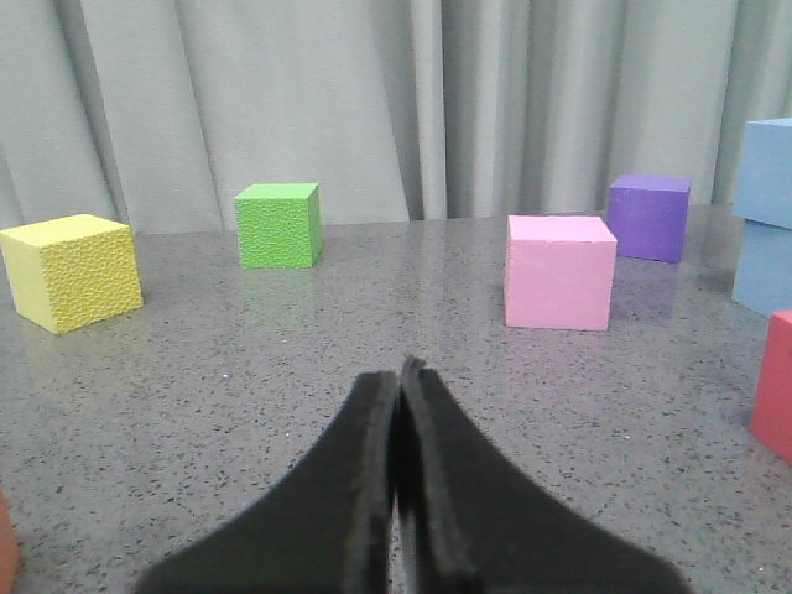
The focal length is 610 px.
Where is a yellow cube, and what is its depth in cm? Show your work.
Position in the image: (73, 272)
Opposite edges: (10, 286), (135, 260)
Size in pixels = √((135 - 10)² + (286 - 260)²) = 128 px
Physical size ≈ 8.4 cm
Depth = focal length · physical size / size in pixels = 610 · 8.4 / 128 = 40.0 cm
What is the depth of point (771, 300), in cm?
39.6
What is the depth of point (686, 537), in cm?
22.0
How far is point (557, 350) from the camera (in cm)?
36.0
